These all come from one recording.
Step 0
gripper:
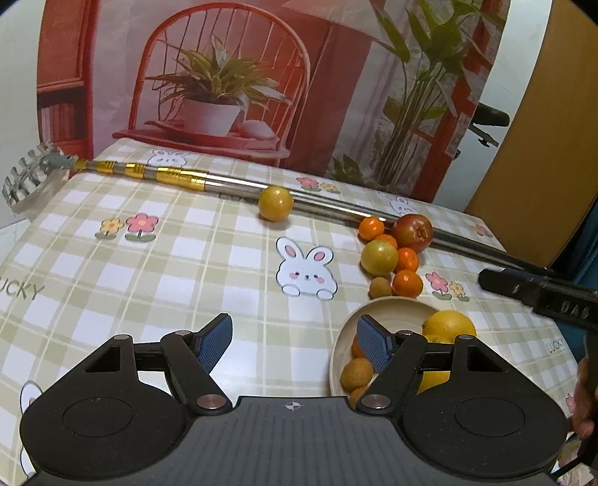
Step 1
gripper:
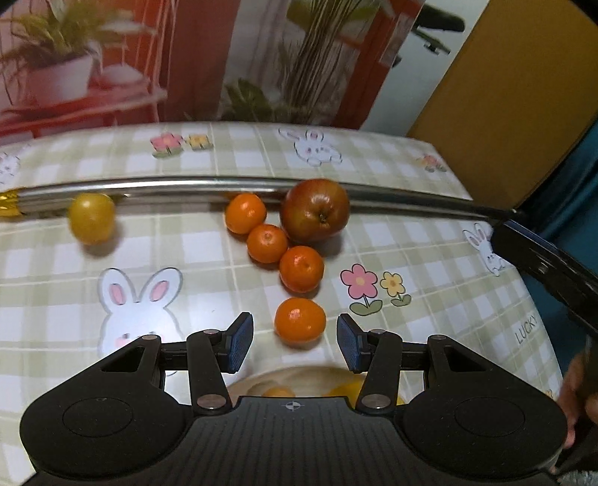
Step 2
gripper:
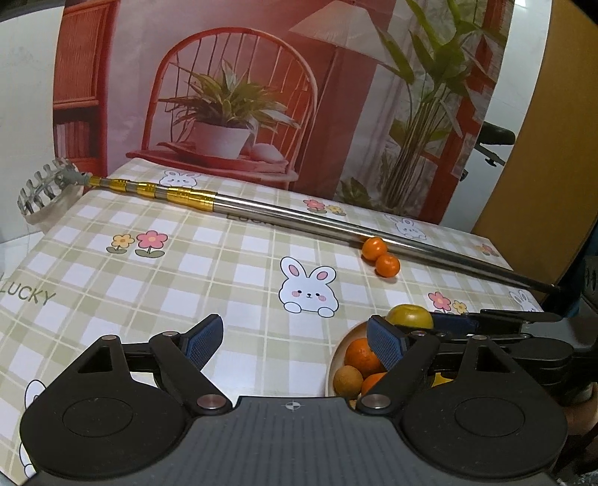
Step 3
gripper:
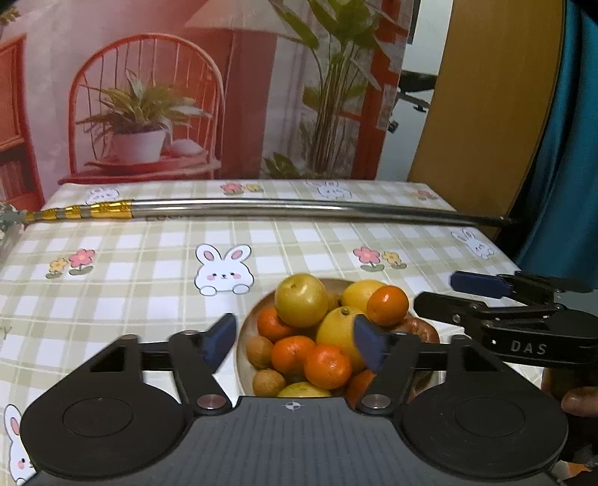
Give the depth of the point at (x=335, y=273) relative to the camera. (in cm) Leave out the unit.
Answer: 35.9
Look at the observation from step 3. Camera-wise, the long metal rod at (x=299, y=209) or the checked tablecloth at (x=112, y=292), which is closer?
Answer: checked tablecloth
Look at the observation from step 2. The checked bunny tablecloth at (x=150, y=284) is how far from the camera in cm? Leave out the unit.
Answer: 26.7
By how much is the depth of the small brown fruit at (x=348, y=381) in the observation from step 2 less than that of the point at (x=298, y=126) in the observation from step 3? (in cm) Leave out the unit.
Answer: 50.1
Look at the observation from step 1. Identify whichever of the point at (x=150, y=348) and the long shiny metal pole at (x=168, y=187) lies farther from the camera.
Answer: long shiny metal pole at (x=168, y=187)
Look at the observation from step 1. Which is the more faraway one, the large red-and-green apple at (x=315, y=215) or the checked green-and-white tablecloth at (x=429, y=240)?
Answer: checked green-and-white tablecloth
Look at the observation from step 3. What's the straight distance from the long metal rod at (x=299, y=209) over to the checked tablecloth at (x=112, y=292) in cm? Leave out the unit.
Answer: 29.9
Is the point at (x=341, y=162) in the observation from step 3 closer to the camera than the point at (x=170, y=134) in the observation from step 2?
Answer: No.
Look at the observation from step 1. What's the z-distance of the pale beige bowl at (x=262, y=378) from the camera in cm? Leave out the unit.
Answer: 16.9
